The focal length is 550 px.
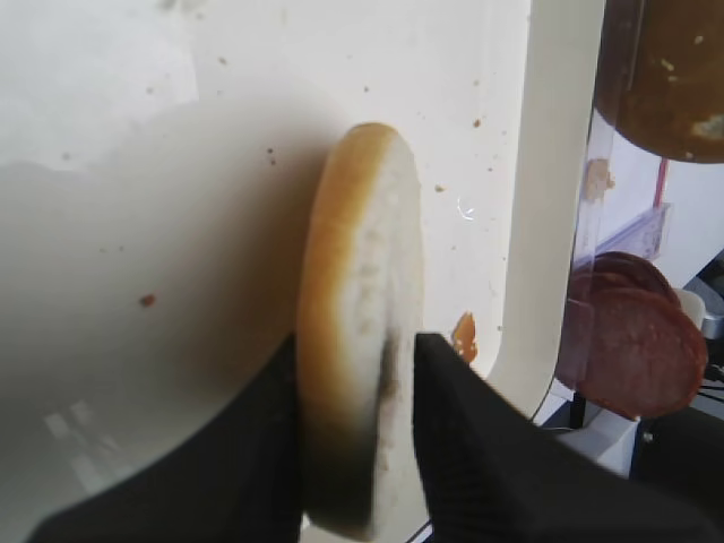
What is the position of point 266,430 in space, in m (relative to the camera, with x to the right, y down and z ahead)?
(-0.014, 0.026, 0.078)

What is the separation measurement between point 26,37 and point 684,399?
259mm

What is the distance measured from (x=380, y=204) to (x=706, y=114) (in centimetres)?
16.0

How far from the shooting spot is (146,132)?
115mm

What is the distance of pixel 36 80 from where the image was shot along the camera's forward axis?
99 millimetres

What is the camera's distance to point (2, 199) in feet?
0.33

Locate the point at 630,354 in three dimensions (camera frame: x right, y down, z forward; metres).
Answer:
(0.117, 0.048, 0.245)

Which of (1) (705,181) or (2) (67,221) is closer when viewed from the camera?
(2) (67,221)

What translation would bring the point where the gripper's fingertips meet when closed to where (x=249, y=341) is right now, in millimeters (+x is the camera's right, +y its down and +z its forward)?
(-32, -2, 28)

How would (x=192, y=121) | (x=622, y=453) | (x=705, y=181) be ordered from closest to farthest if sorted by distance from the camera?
(x=192, y=121), (x=622, y=453), (x=705, y=181)

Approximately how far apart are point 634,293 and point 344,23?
177mm

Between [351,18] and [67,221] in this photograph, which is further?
[351,18]

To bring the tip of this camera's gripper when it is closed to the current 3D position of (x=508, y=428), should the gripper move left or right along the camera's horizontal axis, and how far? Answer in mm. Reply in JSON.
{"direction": "right", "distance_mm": 19}

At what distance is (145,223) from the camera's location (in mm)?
120

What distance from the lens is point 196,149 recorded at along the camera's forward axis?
124 mm

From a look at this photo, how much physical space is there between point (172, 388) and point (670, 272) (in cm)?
42.4

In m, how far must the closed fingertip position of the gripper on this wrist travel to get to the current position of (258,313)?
0.04

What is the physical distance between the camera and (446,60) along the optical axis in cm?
17.9

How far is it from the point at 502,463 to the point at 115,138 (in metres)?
0.09

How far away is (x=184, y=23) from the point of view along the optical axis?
0.379 feet

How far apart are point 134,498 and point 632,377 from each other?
23.7 centimetres

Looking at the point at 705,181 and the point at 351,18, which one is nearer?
the point at 351,18

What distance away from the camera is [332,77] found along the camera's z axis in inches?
5.77

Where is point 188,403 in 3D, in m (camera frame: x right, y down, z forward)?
(-0.044, 0.040, 0.140)

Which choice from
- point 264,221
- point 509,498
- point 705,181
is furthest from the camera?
point 705,181

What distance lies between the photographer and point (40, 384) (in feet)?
0.37

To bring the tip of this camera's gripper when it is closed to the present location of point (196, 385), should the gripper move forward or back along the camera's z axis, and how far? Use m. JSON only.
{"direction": "forward", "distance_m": 0.020}
